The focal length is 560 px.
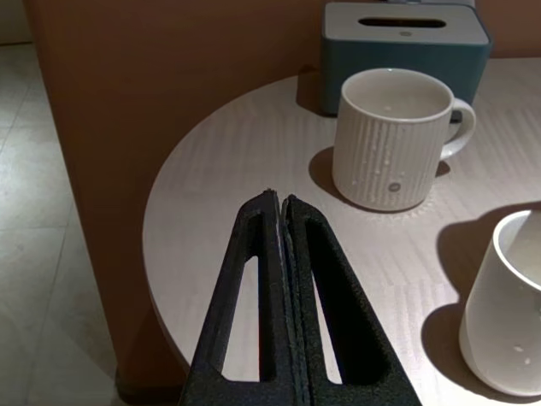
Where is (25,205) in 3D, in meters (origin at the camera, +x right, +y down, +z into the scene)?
(-0.688, 0.007, 1.500)

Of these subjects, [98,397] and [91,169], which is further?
[98,397]

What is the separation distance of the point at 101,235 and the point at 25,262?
1.976 ft

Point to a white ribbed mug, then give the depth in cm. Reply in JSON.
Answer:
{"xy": [391, 138], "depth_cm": 45.2}

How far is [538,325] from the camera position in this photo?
0.306 metres

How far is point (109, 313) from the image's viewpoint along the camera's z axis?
0.956 m

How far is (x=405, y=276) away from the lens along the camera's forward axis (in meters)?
0.437

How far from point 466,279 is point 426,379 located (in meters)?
0.108

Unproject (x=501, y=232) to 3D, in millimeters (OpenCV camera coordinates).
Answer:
(137, 18, 341)

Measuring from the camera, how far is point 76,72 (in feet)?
2.260

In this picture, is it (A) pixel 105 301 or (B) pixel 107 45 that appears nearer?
(B) pixel 107 45

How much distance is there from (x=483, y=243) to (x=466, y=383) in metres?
0.150

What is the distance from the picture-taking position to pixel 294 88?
2.219 feet

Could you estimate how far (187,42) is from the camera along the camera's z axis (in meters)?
0.691

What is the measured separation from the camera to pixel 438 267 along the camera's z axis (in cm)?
44.7

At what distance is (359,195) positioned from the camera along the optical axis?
0.495 metres

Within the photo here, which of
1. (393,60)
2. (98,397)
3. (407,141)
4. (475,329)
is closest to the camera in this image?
(475,329)

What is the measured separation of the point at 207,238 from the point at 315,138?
0.192m

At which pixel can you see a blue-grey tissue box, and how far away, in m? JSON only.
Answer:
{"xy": [406, 32], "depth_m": 0.588}
